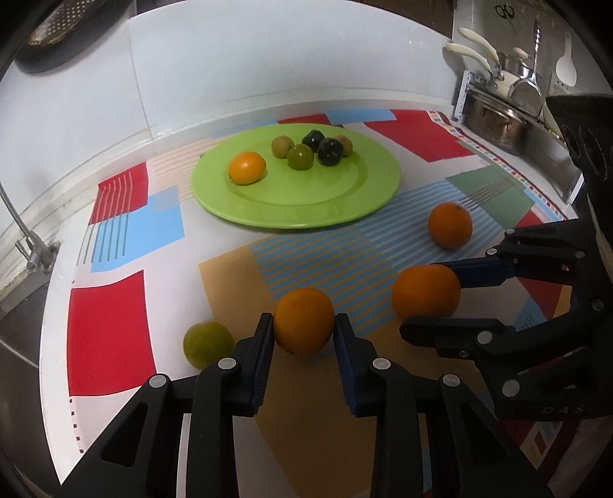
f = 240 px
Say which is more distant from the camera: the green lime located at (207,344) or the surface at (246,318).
The surface at (246,318)

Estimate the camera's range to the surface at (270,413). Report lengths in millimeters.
~105 millimeters

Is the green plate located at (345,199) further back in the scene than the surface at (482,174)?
No

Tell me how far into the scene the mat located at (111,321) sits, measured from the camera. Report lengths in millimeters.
~130 millimeters

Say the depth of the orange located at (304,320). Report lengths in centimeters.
~10.5 centimeters

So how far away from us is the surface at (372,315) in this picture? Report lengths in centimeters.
~14.2 centimeters

